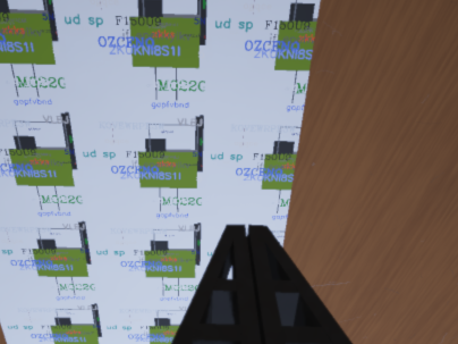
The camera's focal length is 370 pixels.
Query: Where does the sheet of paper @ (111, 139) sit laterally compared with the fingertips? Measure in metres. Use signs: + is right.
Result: -0.069
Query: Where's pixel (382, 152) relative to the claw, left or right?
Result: right
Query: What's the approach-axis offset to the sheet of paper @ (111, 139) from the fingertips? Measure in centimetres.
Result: 12.3
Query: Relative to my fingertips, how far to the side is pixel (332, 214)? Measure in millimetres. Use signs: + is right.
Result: 71
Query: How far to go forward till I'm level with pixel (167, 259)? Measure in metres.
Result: 0.125
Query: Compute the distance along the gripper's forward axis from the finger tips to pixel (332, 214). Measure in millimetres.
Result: 128
